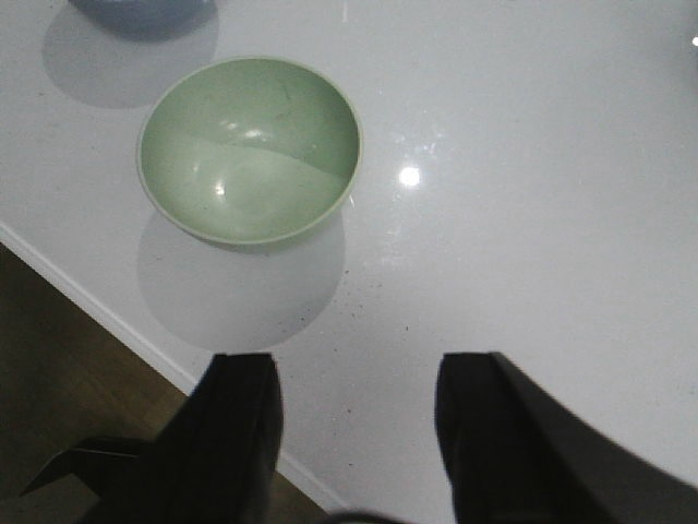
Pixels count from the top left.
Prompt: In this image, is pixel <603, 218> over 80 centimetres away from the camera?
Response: Nope

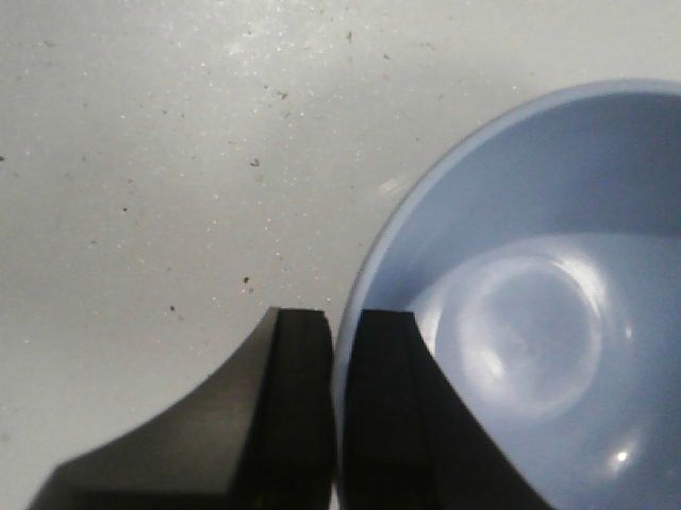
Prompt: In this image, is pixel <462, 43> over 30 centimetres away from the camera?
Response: Nope

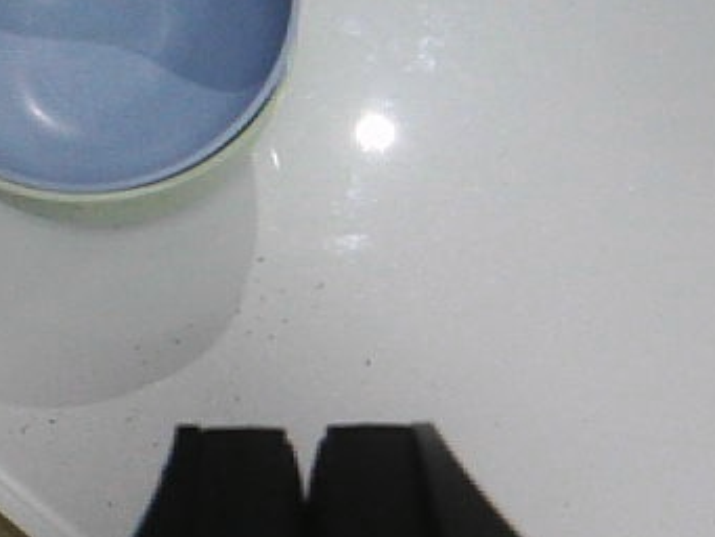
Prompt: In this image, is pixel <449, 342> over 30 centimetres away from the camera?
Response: Yep

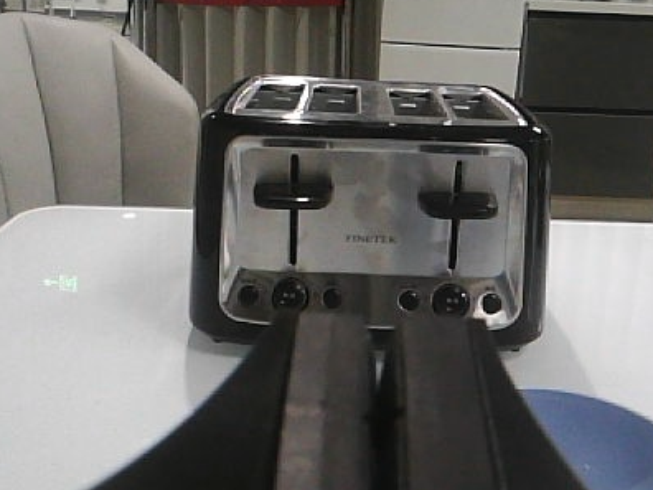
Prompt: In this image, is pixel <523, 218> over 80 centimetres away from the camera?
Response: Nope

